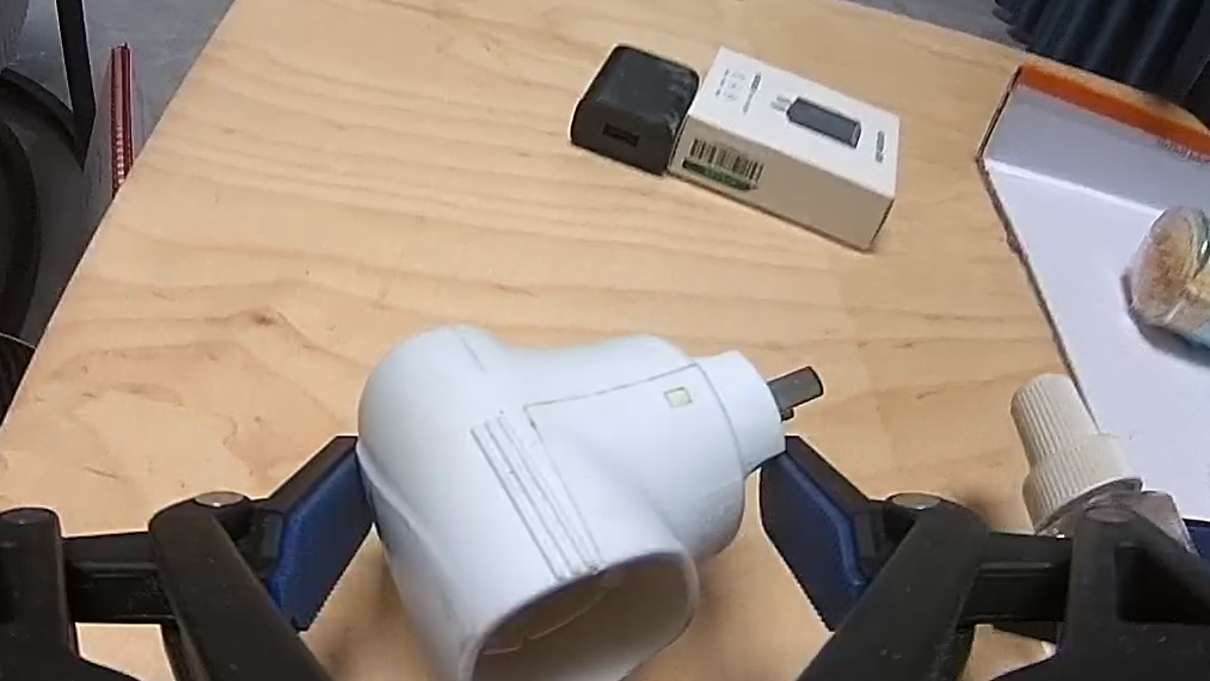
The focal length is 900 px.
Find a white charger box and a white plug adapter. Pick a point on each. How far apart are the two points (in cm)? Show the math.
White charger box: at (796, 143), depth ≈ 28.5 cm
White plug adapter: at (551, 466), depth ≈ 11.4 cm
Offset across the image ≈ 10.0 cm
Depth offset = 28.5 - 11.4 = 17.1 cm
Total distance = sqrt(offset across the image^2 + depth offset^2) = sqrt(10.0^2 + 17.1^2) = 19.8 cm
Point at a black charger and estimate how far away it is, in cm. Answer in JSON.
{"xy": [634, 116], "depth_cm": 28.9}
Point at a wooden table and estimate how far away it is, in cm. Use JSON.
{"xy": [395, 179], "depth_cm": 27.0}
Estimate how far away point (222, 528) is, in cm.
9.5
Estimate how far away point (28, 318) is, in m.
0.63
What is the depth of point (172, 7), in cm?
100.6
